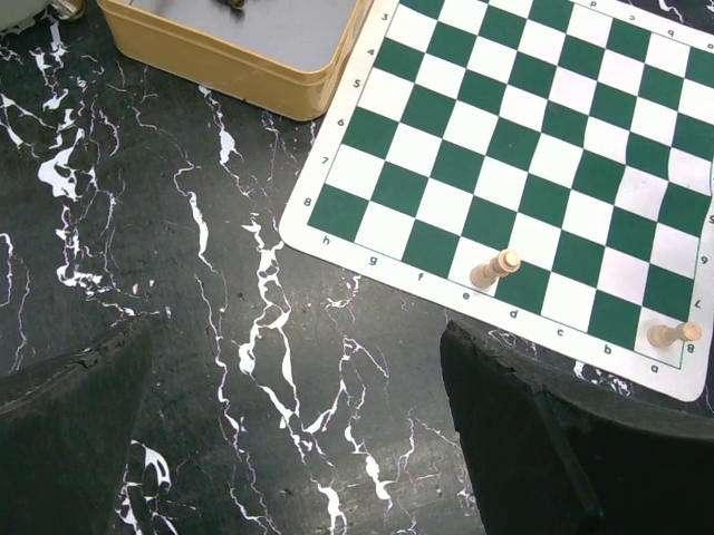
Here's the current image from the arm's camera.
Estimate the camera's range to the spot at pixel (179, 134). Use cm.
Roughly 35.7 centimeters from the viewpoint.
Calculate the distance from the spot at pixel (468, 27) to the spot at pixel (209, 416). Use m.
Straight line: 0.383 meters.
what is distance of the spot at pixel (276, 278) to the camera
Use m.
About 0.342 meters.
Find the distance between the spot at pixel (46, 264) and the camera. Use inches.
It's 12.3 inches away.
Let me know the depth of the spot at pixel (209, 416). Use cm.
Looks like 31.0 centimeters.
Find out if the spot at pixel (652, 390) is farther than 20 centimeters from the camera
yep
